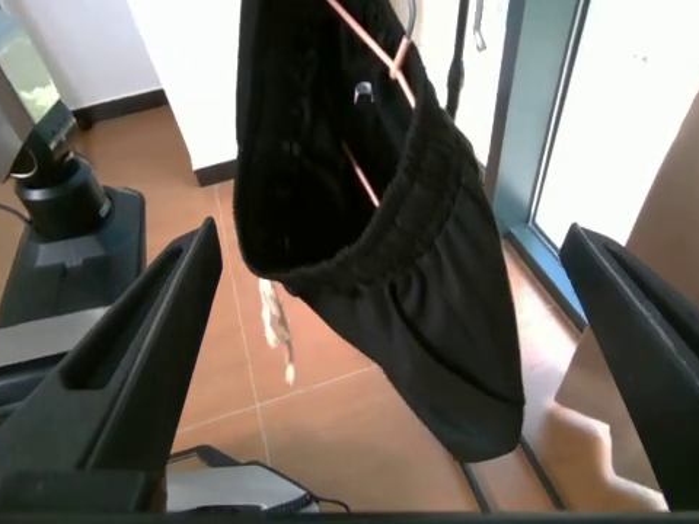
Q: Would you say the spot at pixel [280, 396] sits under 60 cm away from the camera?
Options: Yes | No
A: No
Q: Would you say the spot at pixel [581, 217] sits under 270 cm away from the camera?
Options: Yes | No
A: Yes
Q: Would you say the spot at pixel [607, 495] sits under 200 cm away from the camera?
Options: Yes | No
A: Yes
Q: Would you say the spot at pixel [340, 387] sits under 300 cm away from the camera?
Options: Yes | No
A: Yes
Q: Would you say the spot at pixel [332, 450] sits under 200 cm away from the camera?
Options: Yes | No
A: Yes
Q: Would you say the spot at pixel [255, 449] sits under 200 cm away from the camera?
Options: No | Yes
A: Yes
